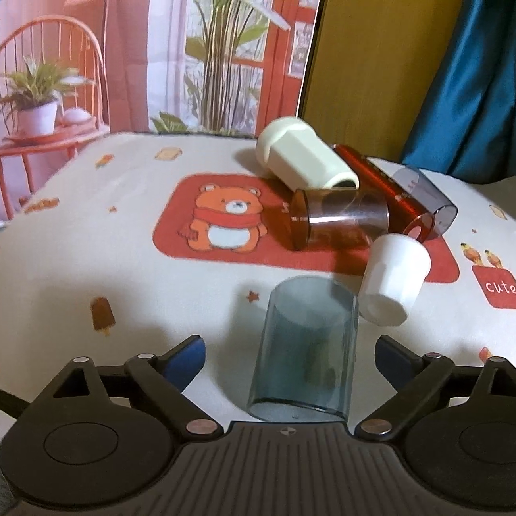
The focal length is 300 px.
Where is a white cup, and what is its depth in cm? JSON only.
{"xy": [393, 280], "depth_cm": 23.9}
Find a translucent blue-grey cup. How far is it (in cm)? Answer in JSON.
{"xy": [306, 353], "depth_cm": 16.5}
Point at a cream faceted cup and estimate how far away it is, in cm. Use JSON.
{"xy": [306, 165], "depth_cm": 33.7}
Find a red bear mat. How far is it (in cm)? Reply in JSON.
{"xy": [222, 222], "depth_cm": 33.3}
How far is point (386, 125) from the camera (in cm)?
57.0
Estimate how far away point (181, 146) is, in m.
0.461
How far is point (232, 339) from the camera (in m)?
0.233
